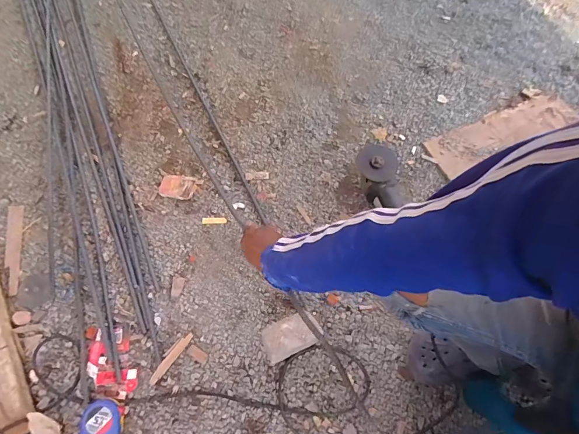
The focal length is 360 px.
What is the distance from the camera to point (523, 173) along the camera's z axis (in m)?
0.21

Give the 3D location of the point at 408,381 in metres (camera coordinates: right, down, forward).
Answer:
(0.242, 0.334, 0.729)

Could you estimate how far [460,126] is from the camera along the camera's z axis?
1.03 metres

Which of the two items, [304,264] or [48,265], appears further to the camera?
[48,265]

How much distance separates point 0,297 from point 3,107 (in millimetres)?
569

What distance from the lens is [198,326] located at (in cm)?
76.4

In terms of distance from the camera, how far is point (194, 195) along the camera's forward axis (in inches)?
35.92

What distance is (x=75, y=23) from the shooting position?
115.5 cm

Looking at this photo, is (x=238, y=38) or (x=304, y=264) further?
(x=238, y=38)

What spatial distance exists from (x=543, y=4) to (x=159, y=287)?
170.5cm

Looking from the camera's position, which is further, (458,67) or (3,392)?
(458,67)

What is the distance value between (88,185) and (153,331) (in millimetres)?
415

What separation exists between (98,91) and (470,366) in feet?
3.83

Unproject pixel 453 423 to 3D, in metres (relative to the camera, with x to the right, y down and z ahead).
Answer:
(0.315, 0.396, 0.691)

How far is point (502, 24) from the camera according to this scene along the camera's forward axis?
130.8 centimetres

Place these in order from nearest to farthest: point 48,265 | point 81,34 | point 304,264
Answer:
point 304,264 < point 48,265 < point 81,34

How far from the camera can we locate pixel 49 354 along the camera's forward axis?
28.38 inches

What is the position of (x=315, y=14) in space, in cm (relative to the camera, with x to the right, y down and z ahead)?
(8.9, -69.2, 122.7)

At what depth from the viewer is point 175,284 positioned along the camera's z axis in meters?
0.81

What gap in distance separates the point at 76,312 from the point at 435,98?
43.58 inches

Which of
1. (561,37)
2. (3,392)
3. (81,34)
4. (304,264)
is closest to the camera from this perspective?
(304,264)

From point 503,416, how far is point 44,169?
110.7cm

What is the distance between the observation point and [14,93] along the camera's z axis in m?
1.03
